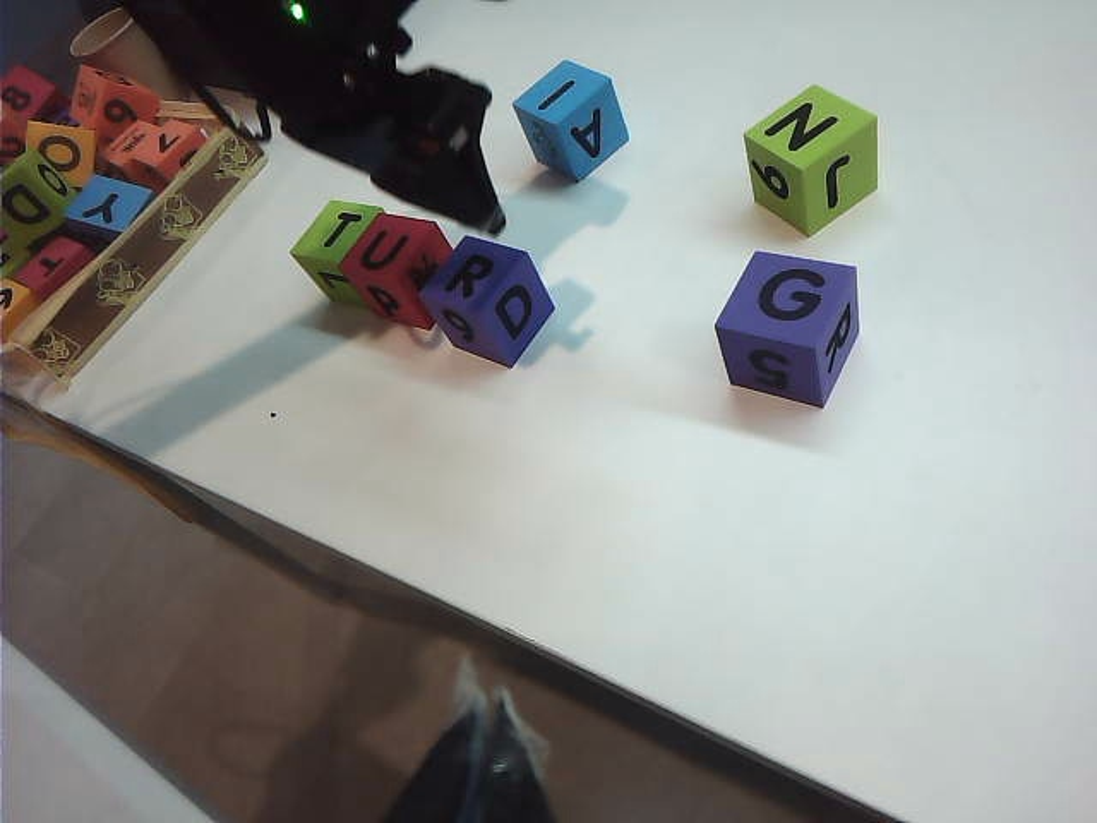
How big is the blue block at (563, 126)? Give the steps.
Actual size: about 7.2 cm
Edges: (534, 152), (612, 85)
Size in pixels = sqrt((612 - 534)^2 + (152 - 85)^2) = 103 px
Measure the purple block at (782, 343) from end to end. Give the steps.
Actual size: about 6.9 cm
Edges: (770, 394), (804, 259)
Size in pixels = sqrt((804 - 770)^2 + (394 - 259)^2) = 139 px
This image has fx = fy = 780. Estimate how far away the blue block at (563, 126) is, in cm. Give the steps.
Distance from the camera = focal length * actual size / size in pixels = 780 * 7.2 / 103 = 54.5 cm
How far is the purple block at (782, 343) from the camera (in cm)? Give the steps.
Distance from the camera = focal length * actual size / size in pixels = 780 * 6.9 / 139 = 38.7 cm
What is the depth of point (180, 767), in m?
1.295
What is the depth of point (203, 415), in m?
0.547
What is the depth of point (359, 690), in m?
1.250
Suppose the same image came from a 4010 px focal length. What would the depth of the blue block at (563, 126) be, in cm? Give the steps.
Distance from the camera = focal length * actual size / size in pixels = 4010 * 7.2 / 103 = 280.3 cm
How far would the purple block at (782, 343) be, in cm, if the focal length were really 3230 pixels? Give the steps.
Distance from the camera = focal length * actual size / size in pixels = 3230 * 6.9 / 139 = 160.3 cm
